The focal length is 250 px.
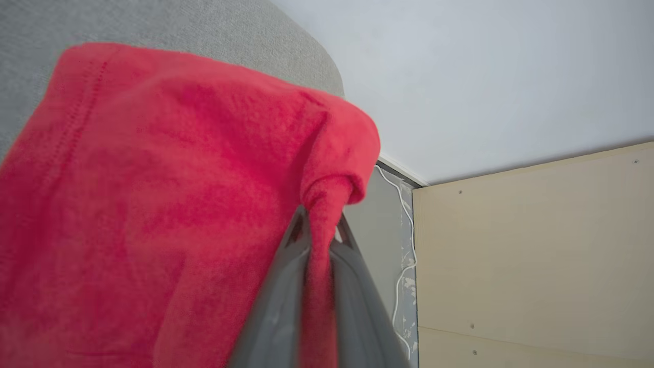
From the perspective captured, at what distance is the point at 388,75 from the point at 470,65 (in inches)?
6.80

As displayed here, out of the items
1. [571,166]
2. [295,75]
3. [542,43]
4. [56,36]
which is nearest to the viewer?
[56,36]

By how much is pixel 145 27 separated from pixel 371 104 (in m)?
0.55

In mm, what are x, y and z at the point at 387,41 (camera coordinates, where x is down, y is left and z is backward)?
(-279, -119, -488)

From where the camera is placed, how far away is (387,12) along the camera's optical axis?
43.4 centimetres

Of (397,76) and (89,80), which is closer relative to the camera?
(89,80)

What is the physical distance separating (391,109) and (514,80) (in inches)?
11.07

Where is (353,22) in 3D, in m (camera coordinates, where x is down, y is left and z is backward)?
(-0.295, -0.050, -0.455)

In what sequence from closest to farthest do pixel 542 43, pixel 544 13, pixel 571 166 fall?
pixel 544 13 < pixel 542 43 < pixel 571 166

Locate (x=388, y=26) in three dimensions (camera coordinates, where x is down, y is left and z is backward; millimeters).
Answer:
(-290, -114, -458)

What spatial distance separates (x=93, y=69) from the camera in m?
0.13

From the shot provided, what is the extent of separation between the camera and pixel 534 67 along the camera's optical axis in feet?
1.69

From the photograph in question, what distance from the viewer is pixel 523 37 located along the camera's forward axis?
46.2cm

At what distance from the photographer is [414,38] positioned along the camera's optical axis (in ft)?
1.57

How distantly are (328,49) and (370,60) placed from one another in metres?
0.09

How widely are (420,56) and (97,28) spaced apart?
526mm

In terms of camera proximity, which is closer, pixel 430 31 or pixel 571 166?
pixel 430 31

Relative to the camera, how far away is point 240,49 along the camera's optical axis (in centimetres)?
26.1

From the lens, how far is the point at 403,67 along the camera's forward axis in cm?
54.7

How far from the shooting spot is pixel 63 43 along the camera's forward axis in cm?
15.4

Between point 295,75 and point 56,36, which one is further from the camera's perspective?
point 295,75

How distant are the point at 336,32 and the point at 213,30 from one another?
0.987 ft

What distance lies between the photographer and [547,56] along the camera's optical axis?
0.49m
